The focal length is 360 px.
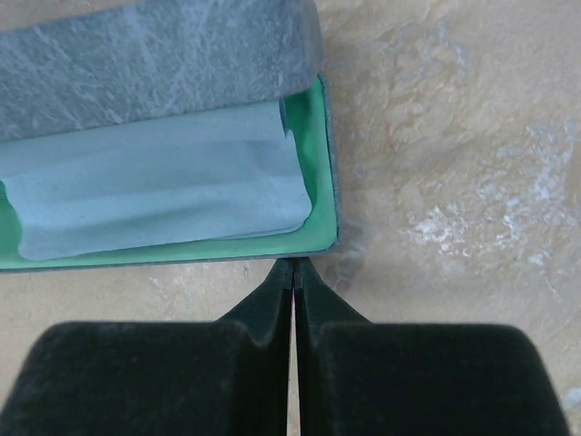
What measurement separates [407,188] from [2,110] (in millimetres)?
120

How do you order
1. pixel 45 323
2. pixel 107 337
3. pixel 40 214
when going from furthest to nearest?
pixel 45 323 → pixel 40 214 → pixel 107 337

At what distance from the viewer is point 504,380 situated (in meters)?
0.03

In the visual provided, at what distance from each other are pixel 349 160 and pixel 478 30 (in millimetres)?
60

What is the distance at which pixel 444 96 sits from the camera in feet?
0.41

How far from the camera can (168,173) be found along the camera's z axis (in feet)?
0.47

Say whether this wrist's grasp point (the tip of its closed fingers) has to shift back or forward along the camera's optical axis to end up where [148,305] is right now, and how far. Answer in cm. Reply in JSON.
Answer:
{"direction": "forward", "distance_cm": 2.3}

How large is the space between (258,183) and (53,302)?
0.13 meters

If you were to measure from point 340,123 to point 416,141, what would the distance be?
2.8 cm

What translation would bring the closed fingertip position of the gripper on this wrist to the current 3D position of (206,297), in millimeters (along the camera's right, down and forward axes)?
(-41, 19, 17)

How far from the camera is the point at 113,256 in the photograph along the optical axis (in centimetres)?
15.4

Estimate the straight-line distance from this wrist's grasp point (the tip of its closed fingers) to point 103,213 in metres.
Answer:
0.09

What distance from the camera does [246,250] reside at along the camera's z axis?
146 mm

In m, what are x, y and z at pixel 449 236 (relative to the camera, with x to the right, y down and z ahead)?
(0.060, 0.005, 0.140)

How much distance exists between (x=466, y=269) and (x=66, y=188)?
0.17 metres

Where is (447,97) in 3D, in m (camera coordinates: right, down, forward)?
(0.053, -0.044, 0.125)

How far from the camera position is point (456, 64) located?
0.12 metres

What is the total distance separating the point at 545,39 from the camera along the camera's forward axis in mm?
115

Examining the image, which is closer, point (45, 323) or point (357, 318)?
point (357, 318)

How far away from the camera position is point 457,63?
4.76 inches

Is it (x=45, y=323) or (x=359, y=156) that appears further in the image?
(x=45, y=323)

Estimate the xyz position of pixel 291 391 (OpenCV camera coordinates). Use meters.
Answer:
(-0.001, 0.045, 0.095)

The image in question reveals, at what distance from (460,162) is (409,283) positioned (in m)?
0.05

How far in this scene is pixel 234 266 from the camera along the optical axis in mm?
159

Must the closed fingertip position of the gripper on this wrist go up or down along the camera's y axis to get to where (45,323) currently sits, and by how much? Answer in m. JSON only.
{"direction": "down", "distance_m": 0.038}

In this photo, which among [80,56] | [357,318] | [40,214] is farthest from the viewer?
[40,214]

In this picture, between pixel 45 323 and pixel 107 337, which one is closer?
pixel 107 337
